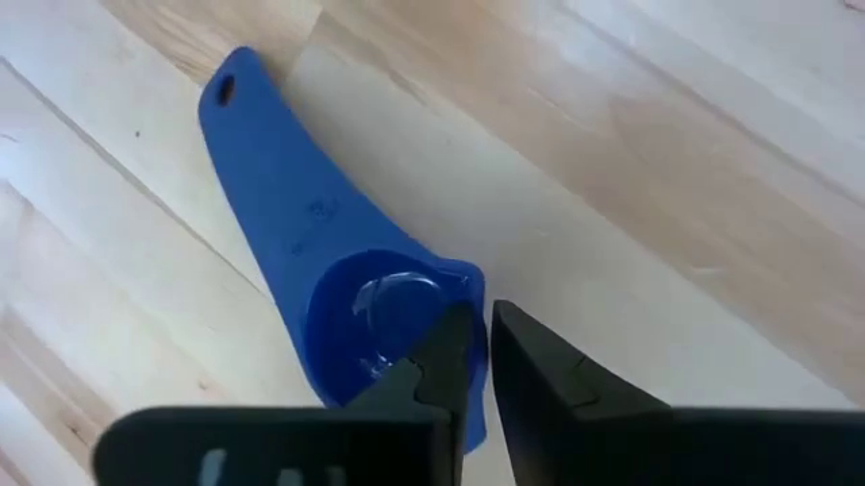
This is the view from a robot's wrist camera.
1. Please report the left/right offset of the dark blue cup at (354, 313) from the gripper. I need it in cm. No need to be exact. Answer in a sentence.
The arm's lateral step to align the jaws with the dark blue cup at (354, 313) is 3 cm left.
